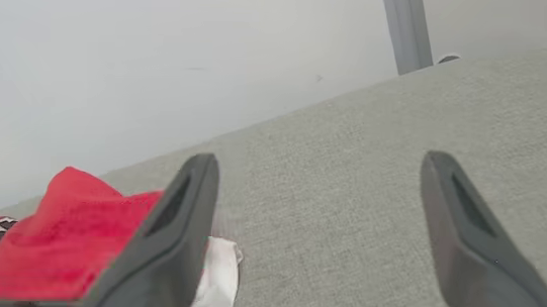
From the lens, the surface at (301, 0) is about 55 centimeters away.
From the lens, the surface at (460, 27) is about 65 centimeters away.
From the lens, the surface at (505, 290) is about 7 centimeters away.
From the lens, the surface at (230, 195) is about 34 centimeters away.
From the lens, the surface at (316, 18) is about 57 centimeters away.
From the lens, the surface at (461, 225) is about 8 centimeters away.
